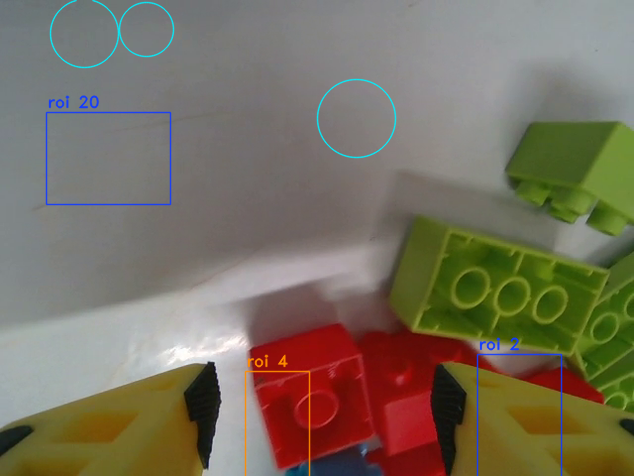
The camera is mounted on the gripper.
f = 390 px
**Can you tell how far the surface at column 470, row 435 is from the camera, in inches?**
Approximately 2.8in

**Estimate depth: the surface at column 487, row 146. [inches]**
Approximately 5.1in

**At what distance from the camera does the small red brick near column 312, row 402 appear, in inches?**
Approximately 4.5in

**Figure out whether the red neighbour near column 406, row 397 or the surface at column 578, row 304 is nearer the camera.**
The red neighbour near column 406, row 397

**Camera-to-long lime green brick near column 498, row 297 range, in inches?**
Approximately 4.9in

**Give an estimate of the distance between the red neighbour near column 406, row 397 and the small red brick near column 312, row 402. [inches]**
Approximately 1.1in

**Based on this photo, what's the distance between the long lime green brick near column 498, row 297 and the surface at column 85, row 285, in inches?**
Approximately 4.9in

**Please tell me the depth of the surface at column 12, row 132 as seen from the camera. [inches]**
Approximately 3.8in

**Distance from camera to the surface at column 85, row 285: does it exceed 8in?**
Nope

